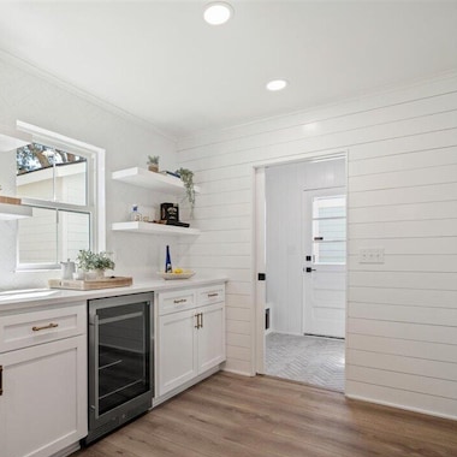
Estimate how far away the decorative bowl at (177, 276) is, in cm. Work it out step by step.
Edges: (159, 275), (194, 274)
Actual span ≈ 34.0 cm
Span in the image = √((194 − 159)² + (275 − 274)²) = 35 px
Focal length ≈ 350 px
Distance = focal length × actual span ÷ span in the image = 350 × 34.0 ÷ 35 = 340.0 cm
